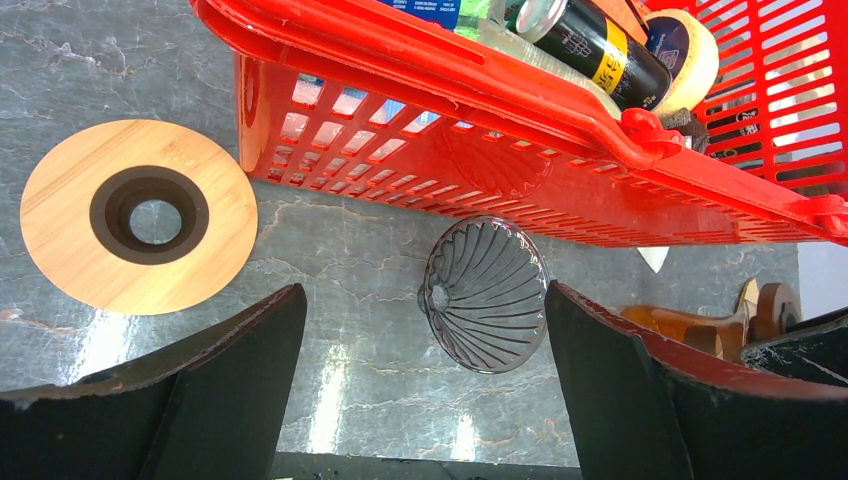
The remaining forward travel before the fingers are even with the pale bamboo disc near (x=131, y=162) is 12 centimetres.
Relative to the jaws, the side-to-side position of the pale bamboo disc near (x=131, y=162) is 18 centimetres to the left.
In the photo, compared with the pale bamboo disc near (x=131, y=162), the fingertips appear lower.
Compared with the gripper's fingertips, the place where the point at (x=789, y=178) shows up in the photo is higher.
